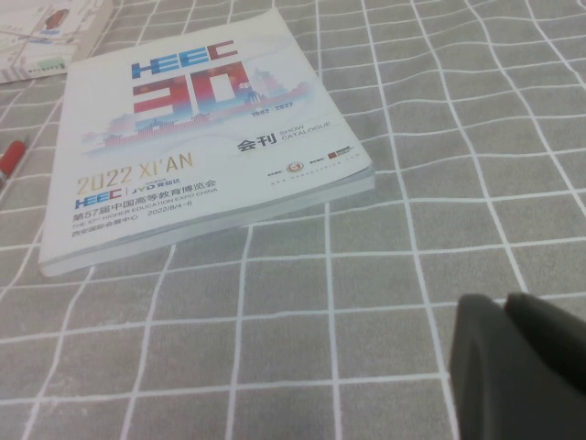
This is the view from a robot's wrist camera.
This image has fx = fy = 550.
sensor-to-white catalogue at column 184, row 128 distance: 392 millimeters
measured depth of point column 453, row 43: 443 millimeters
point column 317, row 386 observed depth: 241 millimeters
